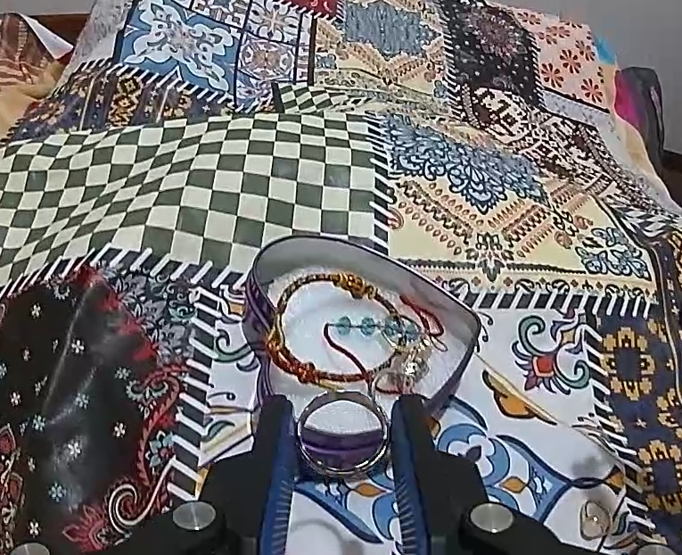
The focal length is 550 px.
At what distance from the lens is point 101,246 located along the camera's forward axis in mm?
245

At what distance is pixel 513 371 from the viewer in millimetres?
261

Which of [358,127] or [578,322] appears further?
[358,127]

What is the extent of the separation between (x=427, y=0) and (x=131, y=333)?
657 millimetres

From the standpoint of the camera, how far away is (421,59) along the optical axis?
0.625 meters

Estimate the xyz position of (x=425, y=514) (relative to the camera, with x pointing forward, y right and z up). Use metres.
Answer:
(0.085, 0.014, -0.039)

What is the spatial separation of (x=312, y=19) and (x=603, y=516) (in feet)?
1.996

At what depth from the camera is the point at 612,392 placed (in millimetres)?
262

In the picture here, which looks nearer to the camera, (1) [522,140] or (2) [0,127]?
(2) [0,127]

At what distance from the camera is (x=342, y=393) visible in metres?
0.202

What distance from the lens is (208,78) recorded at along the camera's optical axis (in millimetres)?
492

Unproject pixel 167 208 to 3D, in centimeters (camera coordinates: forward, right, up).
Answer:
(26.3, -8.7, 3.4)

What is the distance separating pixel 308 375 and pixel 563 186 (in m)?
0.252

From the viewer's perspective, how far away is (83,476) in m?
0.191

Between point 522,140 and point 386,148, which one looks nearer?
point 386,148

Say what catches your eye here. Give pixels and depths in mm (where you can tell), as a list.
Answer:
- purple heart-shaped tin (456, 368): 211 mm
- silver bangle (342, 434)
- patterned bedspread (184, 183): 277 mm

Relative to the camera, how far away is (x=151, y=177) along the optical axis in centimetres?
29.2
